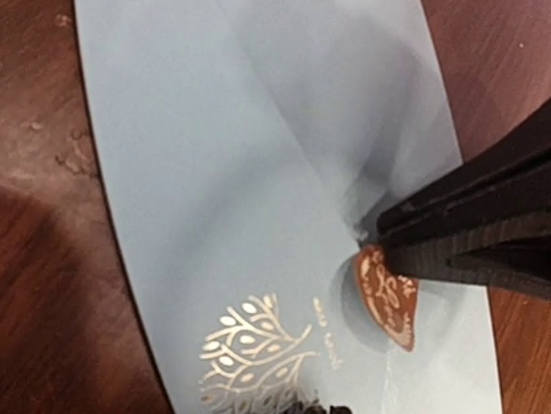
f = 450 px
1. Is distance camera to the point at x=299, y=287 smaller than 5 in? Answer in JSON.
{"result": true}
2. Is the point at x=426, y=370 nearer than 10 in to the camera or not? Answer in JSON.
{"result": true}
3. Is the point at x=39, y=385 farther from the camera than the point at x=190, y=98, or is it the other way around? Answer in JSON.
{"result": "point at x=190, y=98"}
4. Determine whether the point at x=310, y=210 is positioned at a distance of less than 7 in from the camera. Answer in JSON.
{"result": true}
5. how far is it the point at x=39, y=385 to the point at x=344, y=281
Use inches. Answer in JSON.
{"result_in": 2.9}
